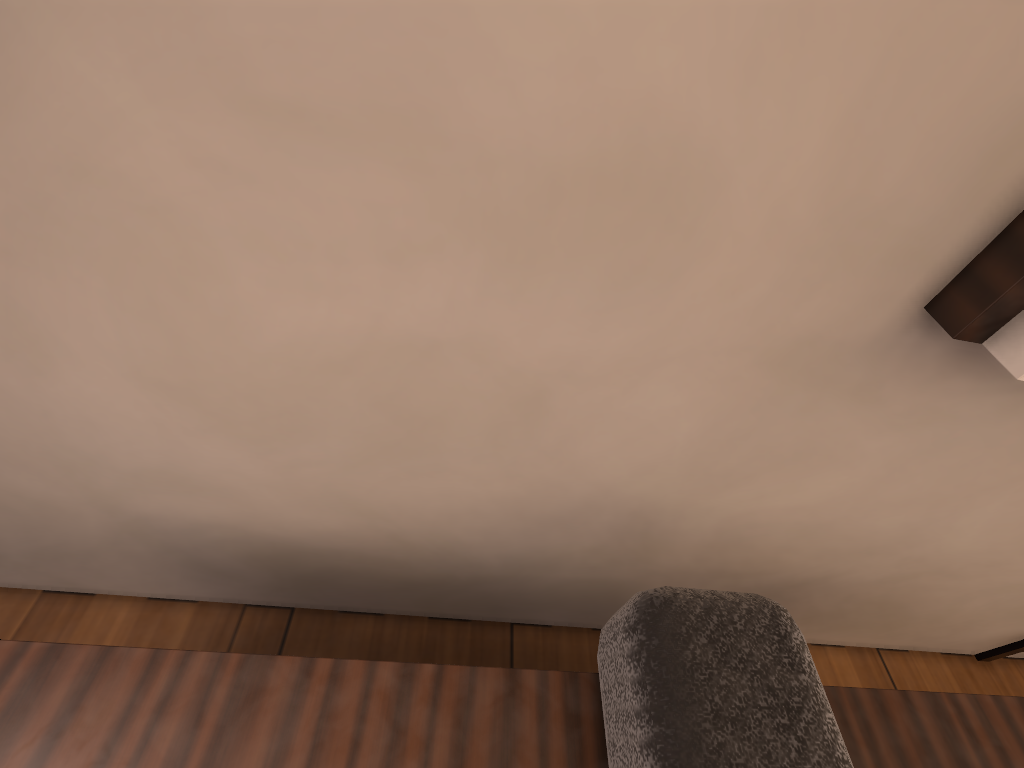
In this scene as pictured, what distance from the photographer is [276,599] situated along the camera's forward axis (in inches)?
53.56

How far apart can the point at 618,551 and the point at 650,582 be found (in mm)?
218

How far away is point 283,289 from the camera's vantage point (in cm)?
59.4

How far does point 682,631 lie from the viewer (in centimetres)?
60.7

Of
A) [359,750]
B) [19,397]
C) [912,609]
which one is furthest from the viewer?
[912,609]

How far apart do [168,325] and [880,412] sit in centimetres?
104.9

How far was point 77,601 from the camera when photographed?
4.307 feet

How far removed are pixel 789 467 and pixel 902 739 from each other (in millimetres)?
453

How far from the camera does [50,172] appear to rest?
0.491 meters

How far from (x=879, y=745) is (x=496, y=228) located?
987 mm

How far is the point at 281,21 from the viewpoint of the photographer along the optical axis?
15.73 inches

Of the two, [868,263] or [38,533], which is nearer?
[868,263]

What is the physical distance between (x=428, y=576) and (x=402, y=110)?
1094 millimetres

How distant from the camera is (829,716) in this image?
578mm

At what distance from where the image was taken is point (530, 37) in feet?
1.336

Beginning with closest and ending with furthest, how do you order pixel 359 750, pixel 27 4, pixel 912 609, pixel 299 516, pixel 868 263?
1. pixel 27 4
2. pixel 868 263
3. pixel 359 750
4. pixel 299 516
5. pixel 912 609

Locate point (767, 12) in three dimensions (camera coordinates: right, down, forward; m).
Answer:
(0.209, -0.304, 0.394)

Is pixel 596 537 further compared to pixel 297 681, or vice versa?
pixel 596 537

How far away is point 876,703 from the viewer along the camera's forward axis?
811 millimetres

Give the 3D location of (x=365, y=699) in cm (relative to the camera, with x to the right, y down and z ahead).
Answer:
(-20.5, 44.1, 67.4)

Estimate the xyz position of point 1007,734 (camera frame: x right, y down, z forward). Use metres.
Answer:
(0.842, 0.595, 0.819)

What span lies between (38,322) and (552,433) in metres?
0.728
